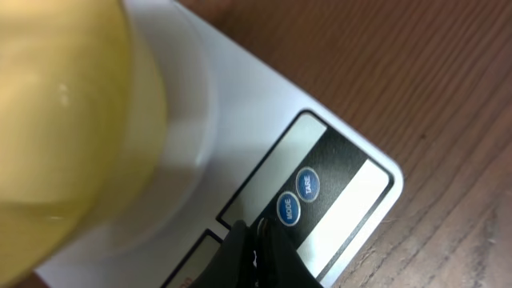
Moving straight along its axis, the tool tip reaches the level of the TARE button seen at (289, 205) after 1.0 in.
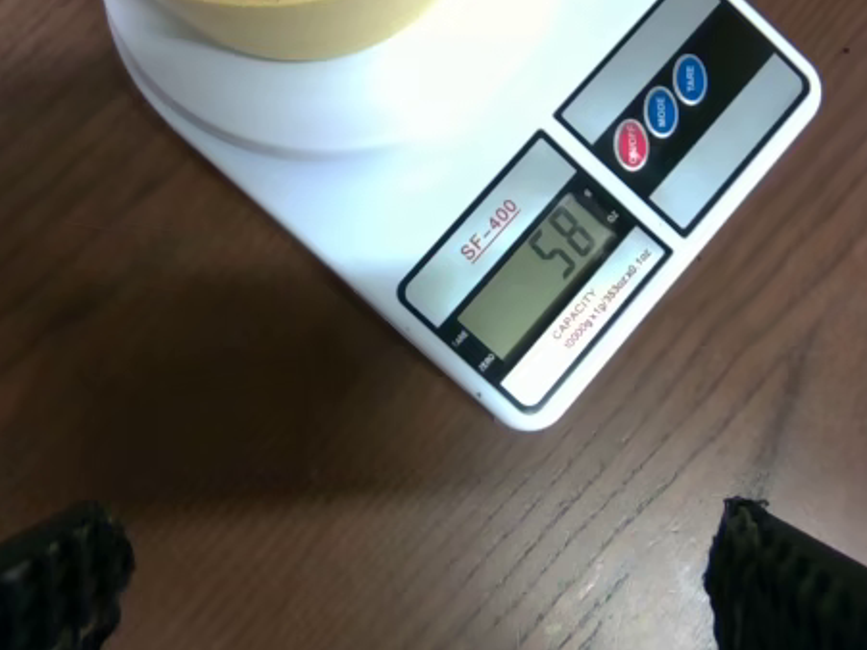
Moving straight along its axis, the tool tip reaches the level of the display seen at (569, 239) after 4.3 in.
